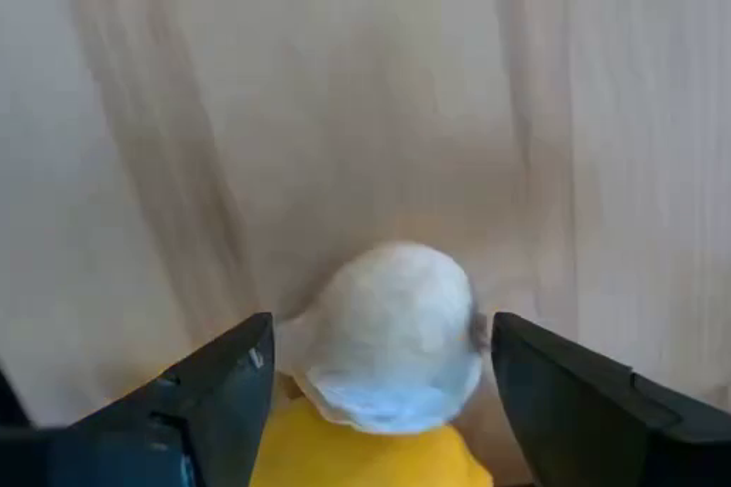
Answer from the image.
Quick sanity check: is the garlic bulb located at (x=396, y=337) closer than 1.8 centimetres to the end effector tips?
yes
